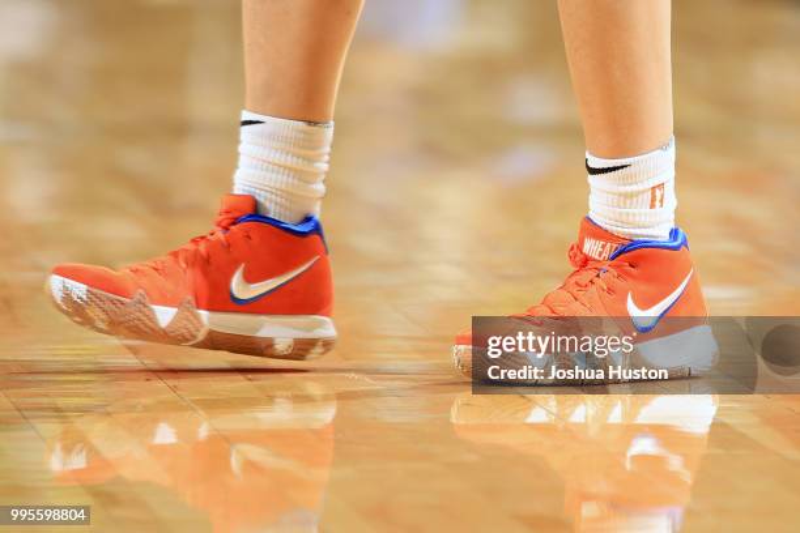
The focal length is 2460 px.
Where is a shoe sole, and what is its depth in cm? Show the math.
Location: (192, 324)
Edge pixels: (51, 298), (331, 345)
Size in the image = √((331 - 51)² + (345 - 298)²) = 284 px
Physical size ≈ 27.6 cm
Depth = focal length · physical size / size in the image = 2460 · 27.6 / 284 = 239.1 cm
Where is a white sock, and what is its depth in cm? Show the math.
Location: (283, 165)
Edge pixels: (271, 116), (298, 221)
Size in the image = √((298 - 271)² + (221 - 116)²) = 108 px
Physical size ≈ 10.8 cm
Depth = focal length · physical size / size in the image = 2460 · 10.8 / 108 = 246.0 cm
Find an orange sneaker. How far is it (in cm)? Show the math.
Location: (215, 289)
Edge pixels: (52, 297), (330, 281)
Size in the image = √((330 - 52)² + (297 - 281)²) = 278 px
Physical size ≈ 27.3 cm
Depth = focal length · physical size / size in the image = 2460 · 27.3 / 278 = 241.6 cm
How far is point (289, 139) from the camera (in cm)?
243.5
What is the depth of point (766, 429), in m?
2.17
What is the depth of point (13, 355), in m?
2.41
